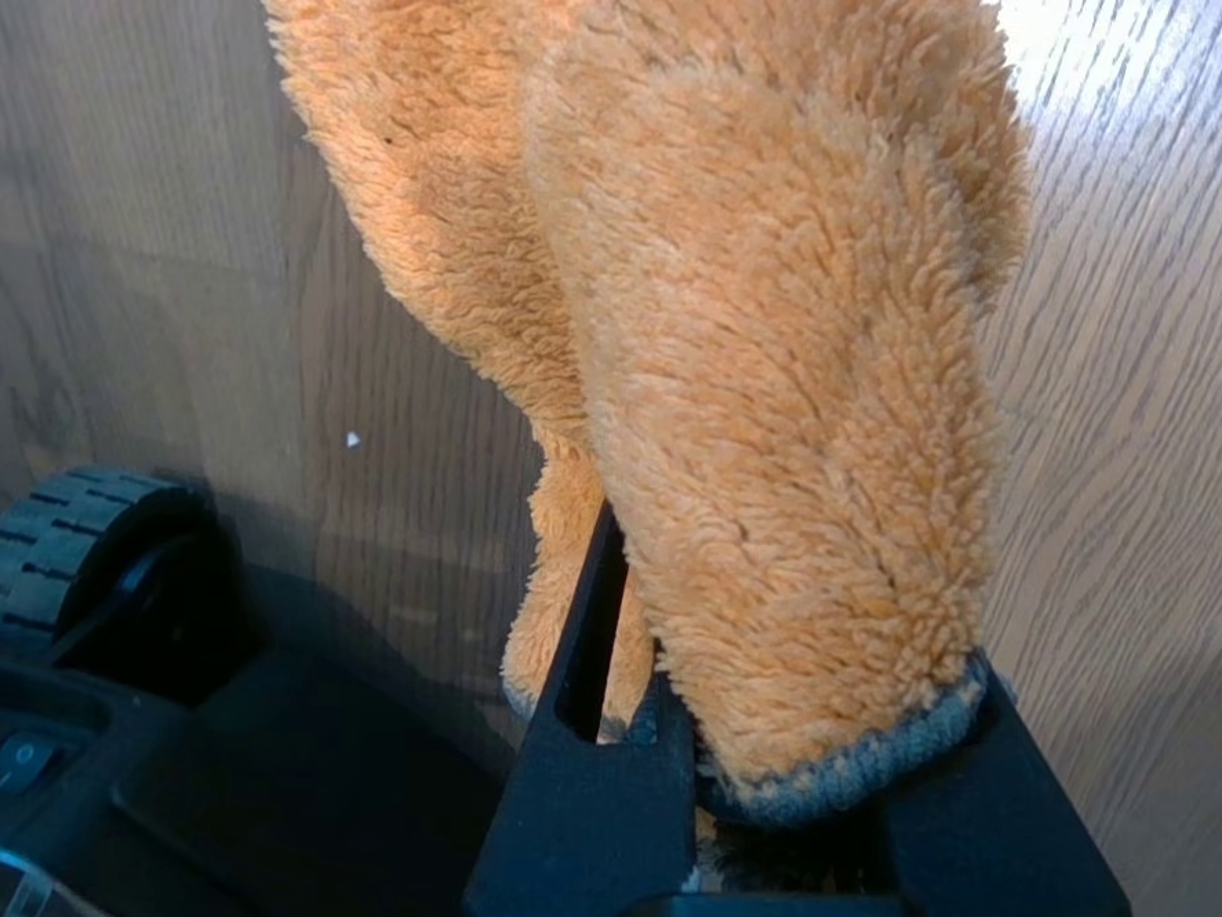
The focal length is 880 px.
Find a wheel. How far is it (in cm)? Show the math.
Location: (66, 539)
Edges: (31, 494), (104, 599)
Size in the image = √((104 − 31)² + (599 − 494)²) = 128 px
Physical size ≈ 6.4 cm
Depth = focal length × physical size / size in the image = 880 × 6.4 / 128 = 44.0 cm
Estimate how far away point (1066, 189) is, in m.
0.37
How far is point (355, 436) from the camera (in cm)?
47.6
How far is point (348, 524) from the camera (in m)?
0.50
